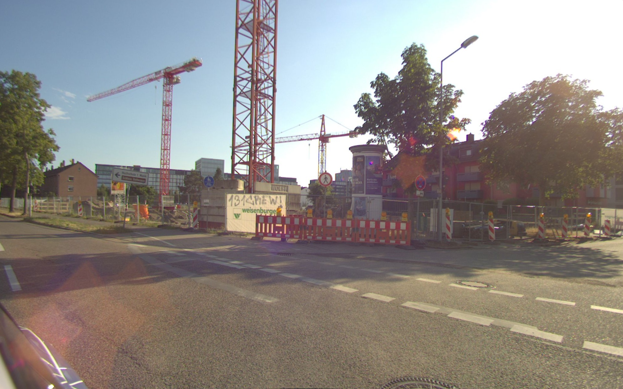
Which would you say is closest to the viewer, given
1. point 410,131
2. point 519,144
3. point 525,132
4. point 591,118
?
point 410,131

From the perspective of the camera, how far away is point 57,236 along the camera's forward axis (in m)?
13.8

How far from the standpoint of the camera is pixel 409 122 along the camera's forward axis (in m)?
15.0

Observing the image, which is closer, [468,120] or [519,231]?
[468,120]

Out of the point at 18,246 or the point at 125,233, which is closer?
the point at 18,246

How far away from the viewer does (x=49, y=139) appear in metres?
39.6

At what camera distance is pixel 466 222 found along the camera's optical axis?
18.0 meters

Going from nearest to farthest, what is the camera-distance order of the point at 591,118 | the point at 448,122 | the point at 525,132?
the point at 448,122 → the point at 591,118 → the point at 525,132

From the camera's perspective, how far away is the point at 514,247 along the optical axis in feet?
47.9

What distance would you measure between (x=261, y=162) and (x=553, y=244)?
16968mm

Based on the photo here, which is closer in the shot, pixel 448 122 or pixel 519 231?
pixel 448 122

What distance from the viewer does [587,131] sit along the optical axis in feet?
59.2

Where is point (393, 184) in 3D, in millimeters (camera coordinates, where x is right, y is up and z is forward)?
(4166, 401, 15590)

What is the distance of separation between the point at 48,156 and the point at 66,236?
110ft

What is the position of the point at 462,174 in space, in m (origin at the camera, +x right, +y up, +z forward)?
(25.41, 2.99, 52.94)

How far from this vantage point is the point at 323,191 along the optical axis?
5816cm

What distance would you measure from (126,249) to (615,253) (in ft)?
60.0

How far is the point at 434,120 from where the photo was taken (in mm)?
15945

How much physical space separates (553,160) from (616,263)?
10.4m

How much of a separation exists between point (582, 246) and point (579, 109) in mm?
11051

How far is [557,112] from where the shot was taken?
22.9 meters

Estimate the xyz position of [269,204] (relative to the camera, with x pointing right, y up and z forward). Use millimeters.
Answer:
(-1662, -481, 14424)

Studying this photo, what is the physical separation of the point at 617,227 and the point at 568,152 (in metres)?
11.2
